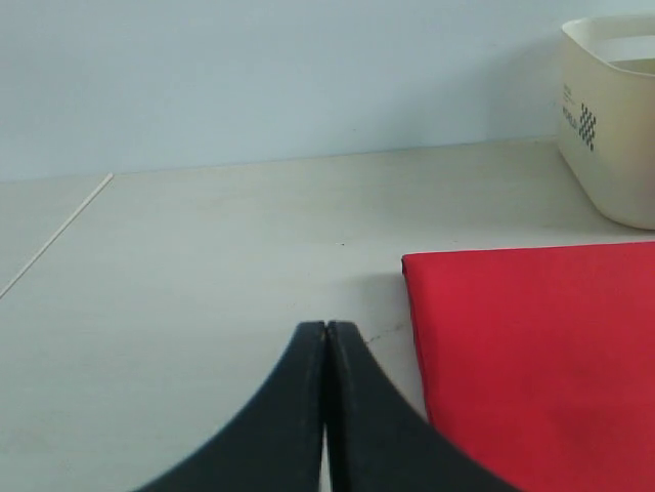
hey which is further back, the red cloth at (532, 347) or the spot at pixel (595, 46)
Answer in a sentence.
Looking at the red cloth at (532, 347) and the spot at pixel (595, 46), the one further back is the spot at pixel (595, 46).
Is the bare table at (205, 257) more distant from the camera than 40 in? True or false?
false
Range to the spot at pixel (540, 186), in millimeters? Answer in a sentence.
The camera is separated from the spot at pixel (540, 186) by 551 mm.
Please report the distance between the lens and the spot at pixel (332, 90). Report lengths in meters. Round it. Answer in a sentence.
Seen from the camera, the spot at pixel (332, 90) lies at a depth of 0.64 m.
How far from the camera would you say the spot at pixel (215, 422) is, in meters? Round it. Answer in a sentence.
From the viewpoint of this photo, the spot at pixel (215, 422) is 0.34 m away.
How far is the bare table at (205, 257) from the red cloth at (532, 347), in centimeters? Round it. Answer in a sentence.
From the bare table at (205, 257) to the red cloth at (532, 347) it is 32 cm.
